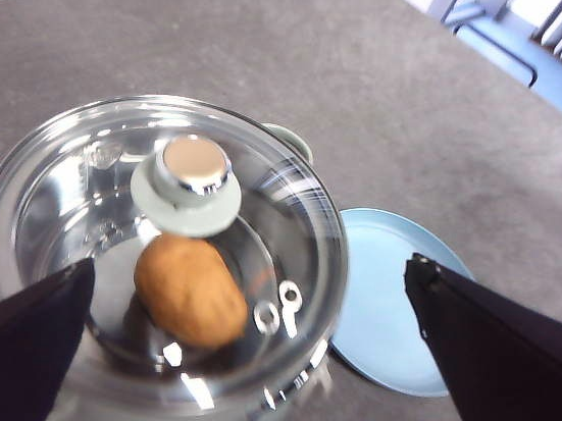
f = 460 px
<question>To fill a windowsill from end to end, which would you need a greater number of, the potato @ (191, 296) or the lid @ (59, 207)?</question>
<answer>The potato</answer>
<question>To push the lid @ (59, 207) away from the potato @ (191, 296), which side of the lid @ (59, 207) does my hand go on, left or right, from the camera's view?</question>
<answer>Right</answer>
<question>Suppose someone at the camera is told the lid @ (59, 207) is rightward of the potato @ (191, 296). Were they told the truth?</question>
<answer>No</answer>
<question>Which item needs a wide doorway for the arm to carry it through, the potato @ (191, 296) or the lid @ (59, 207)?</question>
<answer>The lid</answer>
<question>Which side edge, left or right, could the plate @ (377, 338) reach only after the longer sideways trip?</question>
<answer>Left</answer>
<question>With y measured downward from the top of the image, whose center has the higher y number, the lid @ (59, 207) or the potato @ (191, 296)?</question>
<answer>The potato</answer>
